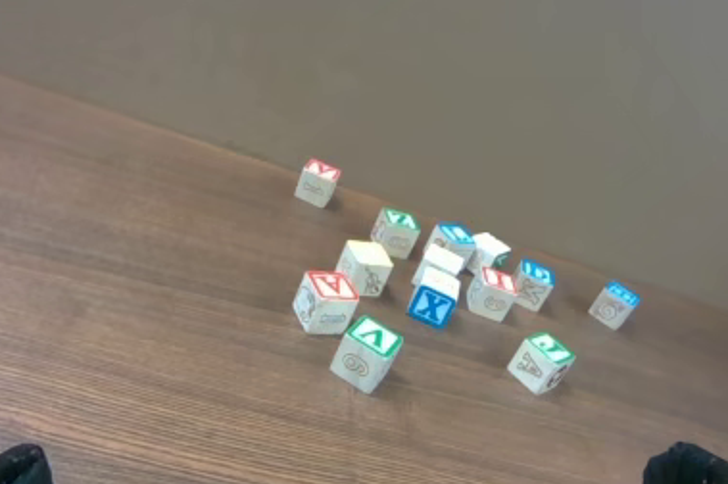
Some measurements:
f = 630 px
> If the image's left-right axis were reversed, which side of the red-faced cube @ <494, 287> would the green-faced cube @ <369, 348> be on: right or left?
right
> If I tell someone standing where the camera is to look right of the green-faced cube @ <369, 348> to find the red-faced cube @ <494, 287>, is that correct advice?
yes
